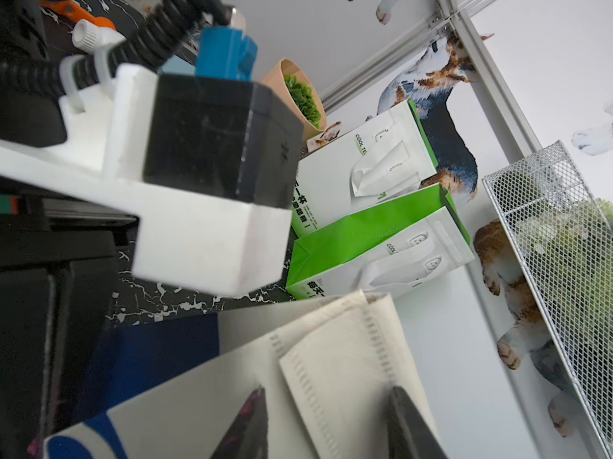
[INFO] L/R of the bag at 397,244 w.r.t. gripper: Right
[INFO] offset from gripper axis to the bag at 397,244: 9 cm right, 14 cm down
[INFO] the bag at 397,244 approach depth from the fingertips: 32 cm
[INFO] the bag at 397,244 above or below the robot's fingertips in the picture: Above
